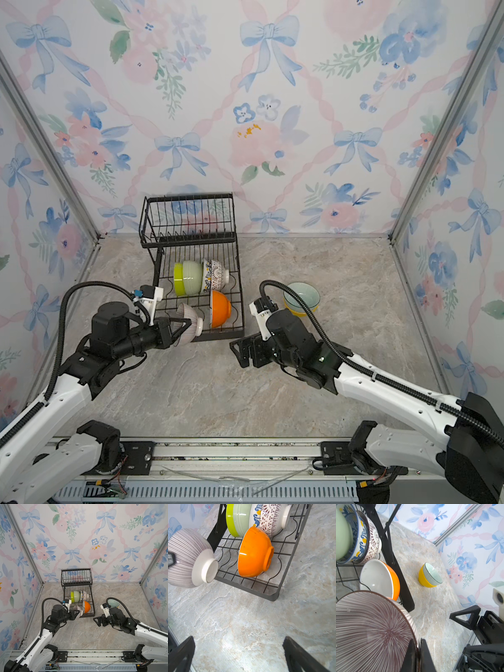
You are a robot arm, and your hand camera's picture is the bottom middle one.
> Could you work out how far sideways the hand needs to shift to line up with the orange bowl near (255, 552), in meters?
Close to 0.032m to the right.
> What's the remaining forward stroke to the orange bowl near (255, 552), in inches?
Roughly 6.1in.
